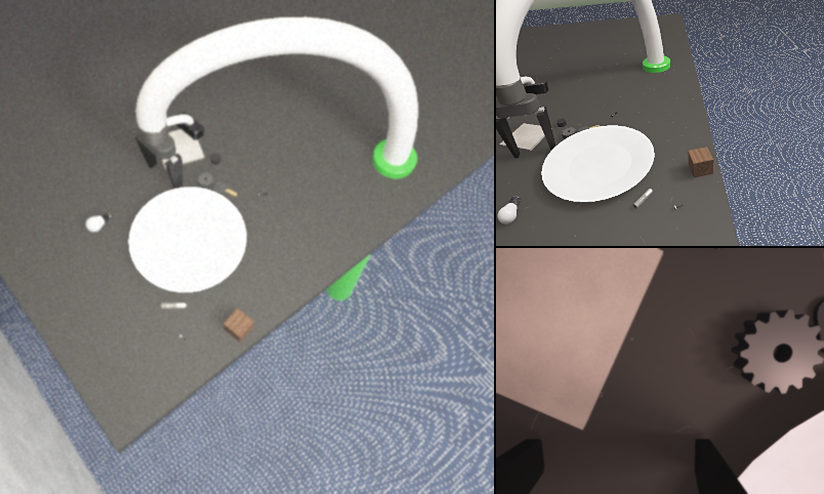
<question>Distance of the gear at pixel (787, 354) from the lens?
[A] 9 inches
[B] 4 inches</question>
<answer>[B]</answer>
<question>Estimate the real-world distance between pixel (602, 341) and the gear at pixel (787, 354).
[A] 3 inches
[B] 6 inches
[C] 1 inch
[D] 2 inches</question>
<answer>[A]</answer>
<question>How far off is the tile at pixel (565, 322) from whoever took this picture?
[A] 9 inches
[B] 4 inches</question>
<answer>[B]</answer>
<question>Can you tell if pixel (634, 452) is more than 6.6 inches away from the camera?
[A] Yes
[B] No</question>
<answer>[B]</answer>
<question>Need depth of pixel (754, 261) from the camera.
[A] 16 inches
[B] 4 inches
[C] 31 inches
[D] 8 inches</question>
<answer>[B]</answer>
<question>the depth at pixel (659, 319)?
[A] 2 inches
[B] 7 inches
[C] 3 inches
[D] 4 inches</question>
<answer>[D]</answer>
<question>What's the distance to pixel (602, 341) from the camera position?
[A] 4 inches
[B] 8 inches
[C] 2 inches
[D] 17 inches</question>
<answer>[A]</answer>
